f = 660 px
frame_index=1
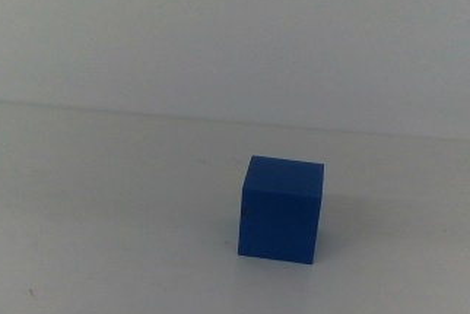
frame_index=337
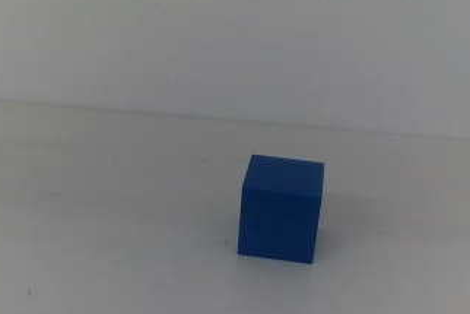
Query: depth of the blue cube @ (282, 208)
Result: 0.421 meters
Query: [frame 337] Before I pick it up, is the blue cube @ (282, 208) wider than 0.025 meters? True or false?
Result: true
